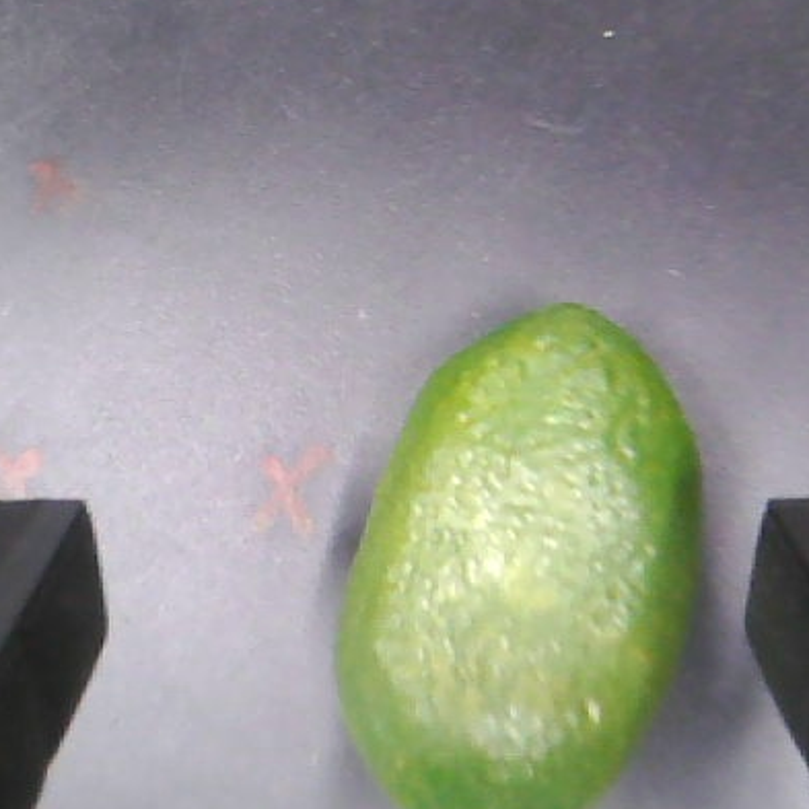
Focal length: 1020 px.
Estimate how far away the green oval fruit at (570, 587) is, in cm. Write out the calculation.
Real size ~ 5.4 cm
Endpoints: (367, 524), (686, 624)
Size in the image = sqrt((686 - 367)**2 + (624 - 524)**2) = 334 px
Distance from the camera = focal length * real size / size in the image = 1020 * 5.4 / 334 = 16.5 cm
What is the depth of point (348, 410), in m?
0.212
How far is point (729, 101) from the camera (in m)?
0.216
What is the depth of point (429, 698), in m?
0.156
